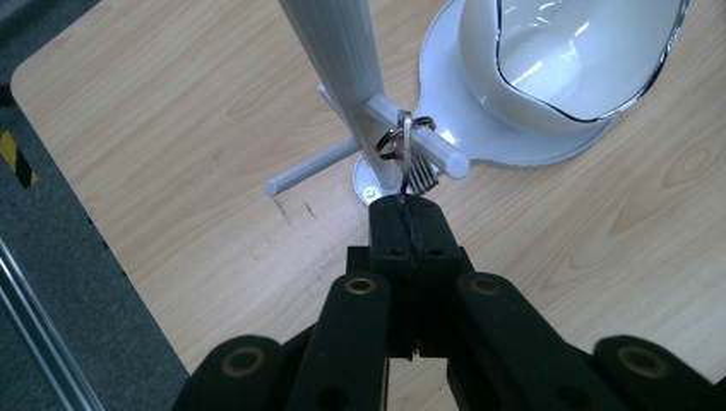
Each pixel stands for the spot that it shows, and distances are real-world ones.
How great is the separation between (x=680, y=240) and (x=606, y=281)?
2.58 inches

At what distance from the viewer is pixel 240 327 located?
31.6 cm

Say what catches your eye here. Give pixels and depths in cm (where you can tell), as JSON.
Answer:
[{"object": "short peg", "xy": [418, 142], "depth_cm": 9.5}, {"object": "small key", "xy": [415, 175]}]

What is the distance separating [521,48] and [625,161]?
12.5 centimetres

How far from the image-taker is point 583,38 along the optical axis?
0.292 meters

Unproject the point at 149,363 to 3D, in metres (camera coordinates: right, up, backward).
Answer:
(-0.559, -0.414, -0.965)

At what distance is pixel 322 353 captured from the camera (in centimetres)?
5.6

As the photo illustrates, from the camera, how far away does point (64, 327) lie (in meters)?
1.004

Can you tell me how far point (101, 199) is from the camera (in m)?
0.343

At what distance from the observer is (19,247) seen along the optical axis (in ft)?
3.419

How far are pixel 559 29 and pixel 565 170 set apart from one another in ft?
0.372

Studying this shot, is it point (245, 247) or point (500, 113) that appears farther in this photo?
point (245, 247)

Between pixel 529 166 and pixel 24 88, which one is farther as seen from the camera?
pixel 24 88

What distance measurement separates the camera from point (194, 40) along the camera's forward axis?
0.353 meters

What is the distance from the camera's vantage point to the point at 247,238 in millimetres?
324

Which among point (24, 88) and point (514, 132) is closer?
point (514, 132)

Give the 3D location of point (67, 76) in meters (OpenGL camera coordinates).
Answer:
(-0.291, 0.127, -0.362)

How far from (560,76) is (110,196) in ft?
1.343
